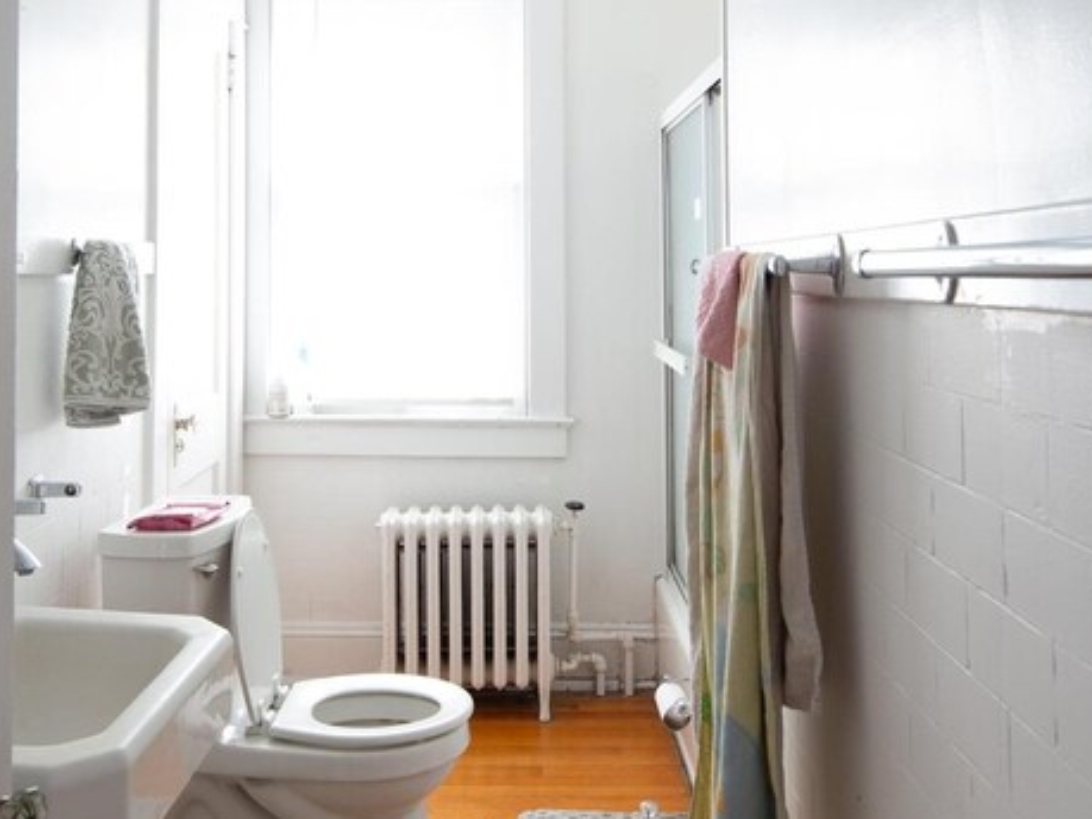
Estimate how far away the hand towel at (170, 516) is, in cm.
262.3
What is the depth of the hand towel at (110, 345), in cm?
250.8
